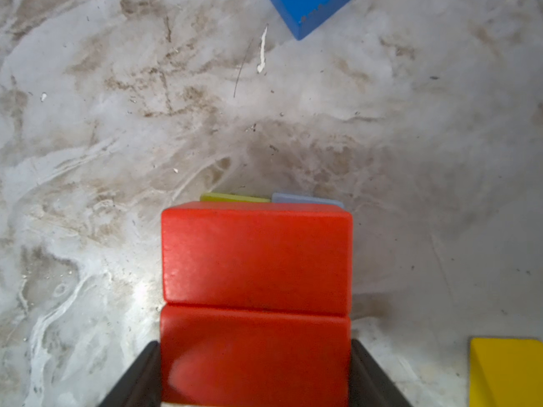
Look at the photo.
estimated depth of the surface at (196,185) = 13.1 centimetres
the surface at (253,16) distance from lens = 12.3 centimetres
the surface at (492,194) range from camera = 12.4 centimetres
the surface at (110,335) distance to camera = 14.1 centimetres
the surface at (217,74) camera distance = 12.6 centimetres
